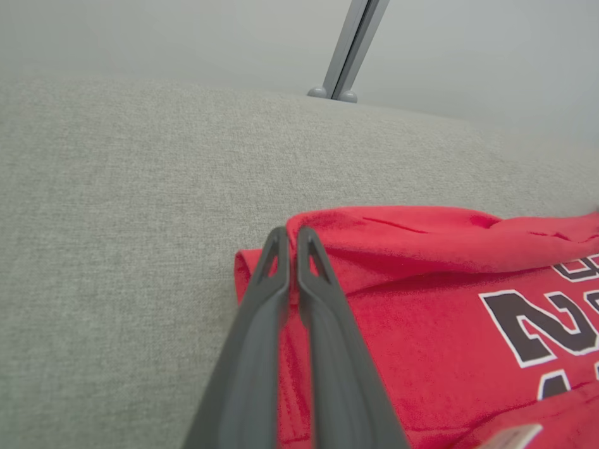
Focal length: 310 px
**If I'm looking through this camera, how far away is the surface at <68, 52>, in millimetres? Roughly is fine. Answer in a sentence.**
I'd say 477 millimeters.

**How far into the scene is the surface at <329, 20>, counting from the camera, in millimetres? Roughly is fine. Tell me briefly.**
About 518 millimeters from the camera.

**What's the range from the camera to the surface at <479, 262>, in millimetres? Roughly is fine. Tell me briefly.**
185 millimeters.

